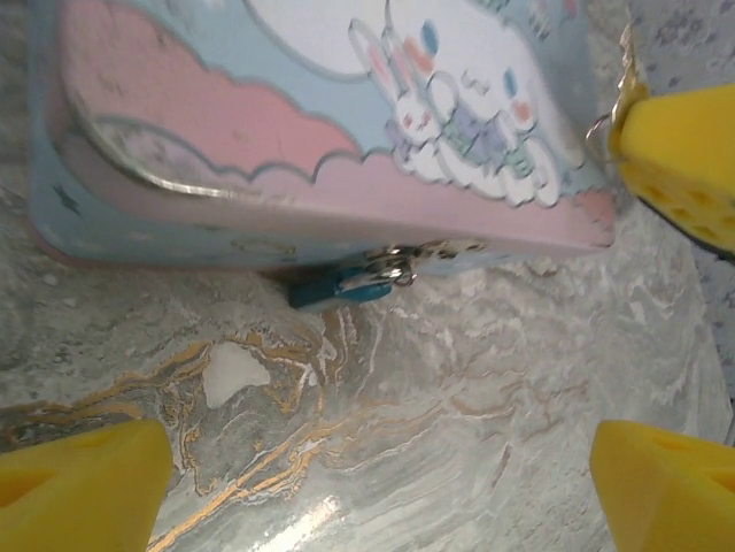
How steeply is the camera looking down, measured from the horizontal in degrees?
48°
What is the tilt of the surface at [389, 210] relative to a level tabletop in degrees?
1°
